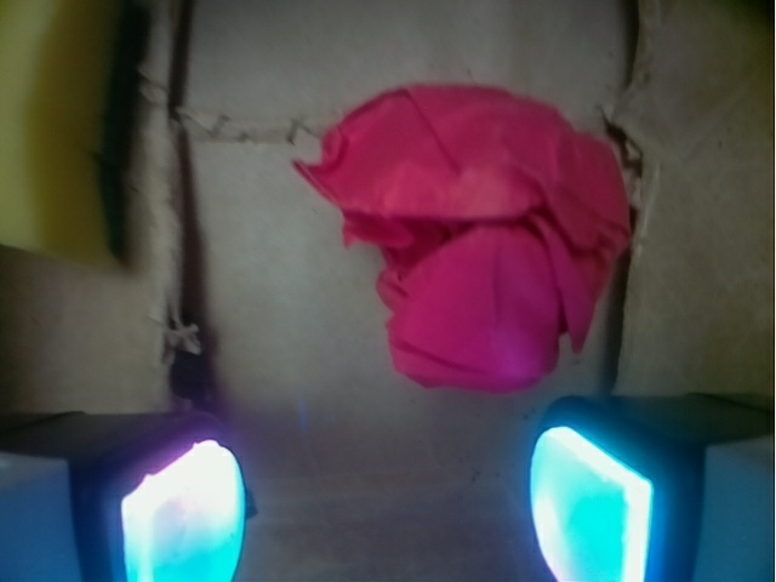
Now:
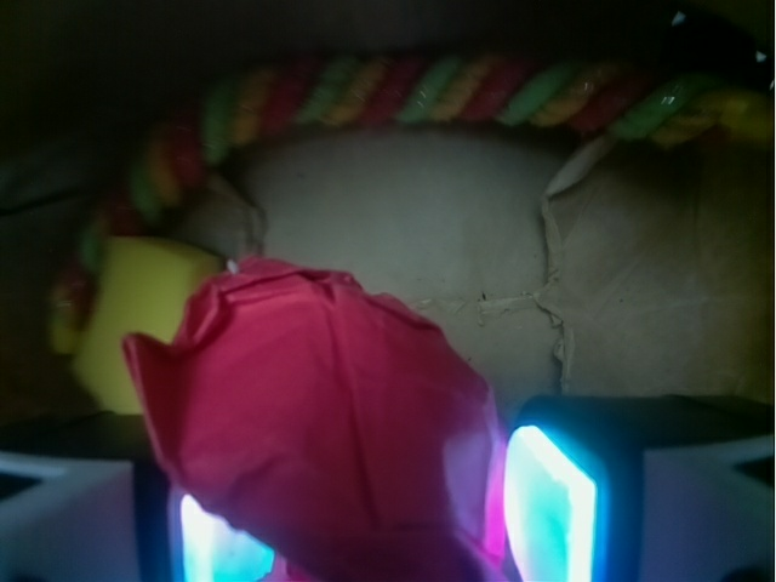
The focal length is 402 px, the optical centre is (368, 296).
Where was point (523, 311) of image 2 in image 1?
[583, 137]
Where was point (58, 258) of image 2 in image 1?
out of view
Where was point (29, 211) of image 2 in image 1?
out of view
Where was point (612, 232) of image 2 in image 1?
[717, 39]
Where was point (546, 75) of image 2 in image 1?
out of view
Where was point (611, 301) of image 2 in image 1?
[707, 141]
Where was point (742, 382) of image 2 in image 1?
out of view
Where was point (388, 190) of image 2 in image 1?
out of view
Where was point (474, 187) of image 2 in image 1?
out of view
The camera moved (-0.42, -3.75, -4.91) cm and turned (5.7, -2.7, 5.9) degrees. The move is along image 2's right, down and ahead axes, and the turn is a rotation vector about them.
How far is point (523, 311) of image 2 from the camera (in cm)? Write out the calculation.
Match in image 1: (583, 137)
Lens distortion: small
Corrected for the turn = (583, 137) rotated by (-5.7, 2.7, -5.9) degrees = (584, 157)
Disparity in y = 157 - 311 = -154 px
Pixels from centre = 157 - 296 = -139 px
Depth = (focal length * move down - pixels from centre * move ahead) / disparity = (402 * (-3.75) - (-139) * (-4.91)) / (-154) = (-1507.5 - 682.49) / (-154) = -2189.99 / (-154) = 14.2 cm
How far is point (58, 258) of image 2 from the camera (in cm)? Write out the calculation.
Match in image 1: out of view, so can't triangulate
Estimated depth ≈ 13.6 cm
